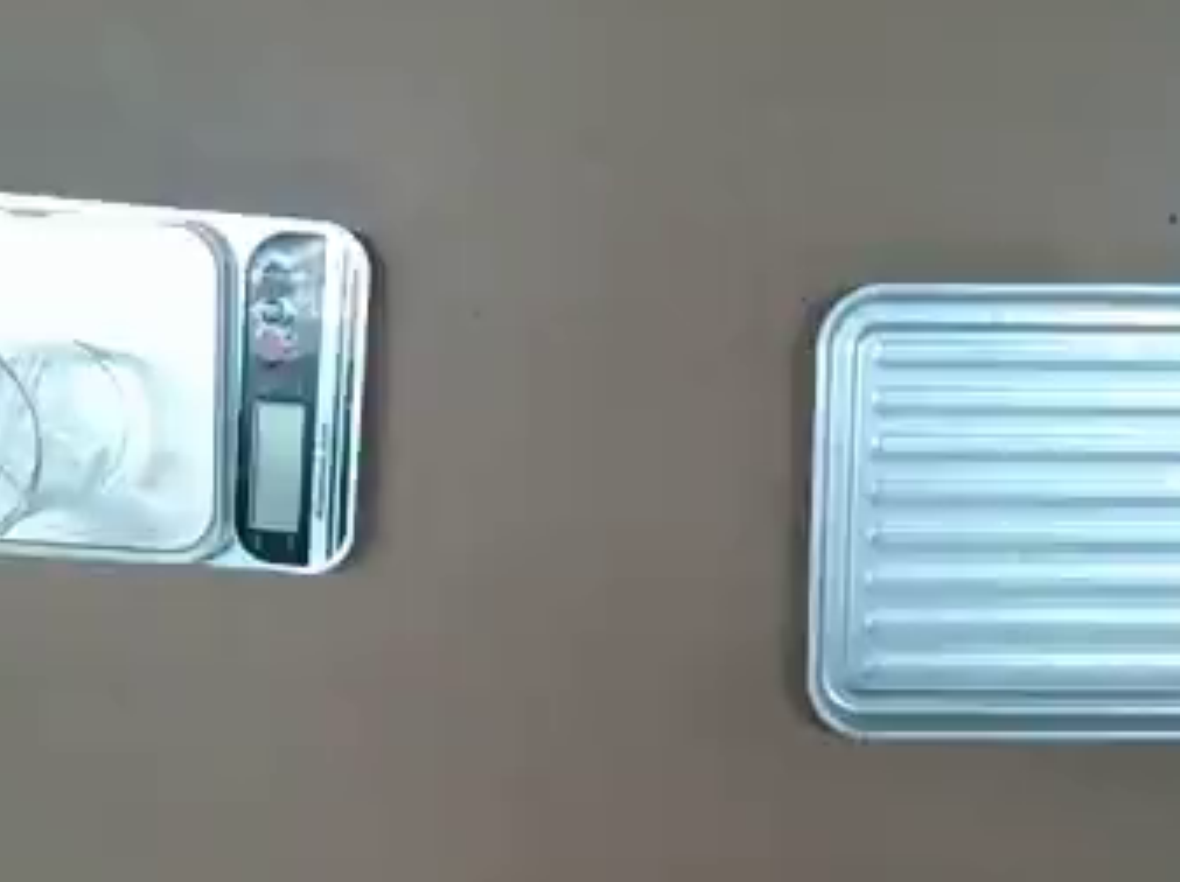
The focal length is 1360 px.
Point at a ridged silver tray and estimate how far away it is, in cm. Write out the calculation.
Location: (1108, 505)
Endpoints: (1113, 288), (1113, 736)
Apparent size = 736 - 288 = 448 px
Physical size: about 19.7 cm
Distance = focal length * physical size / apparent size = 1360 * 19.7 / 448 = 59.8 cm
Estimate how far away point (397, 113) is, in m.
0.57
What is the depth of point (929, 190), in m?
0.57
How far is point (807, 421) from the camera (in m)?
0.59
